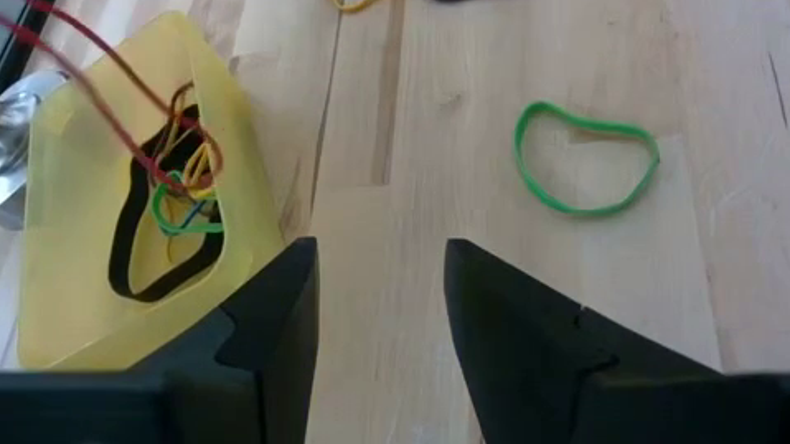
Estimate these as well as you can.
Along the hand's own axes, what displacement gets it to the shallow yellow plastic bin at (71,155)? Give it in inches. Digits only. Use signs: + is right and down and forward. (-7.3, 2.3, 9.4)
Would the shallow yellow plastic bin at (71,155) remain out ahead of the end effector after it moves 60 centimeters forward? No
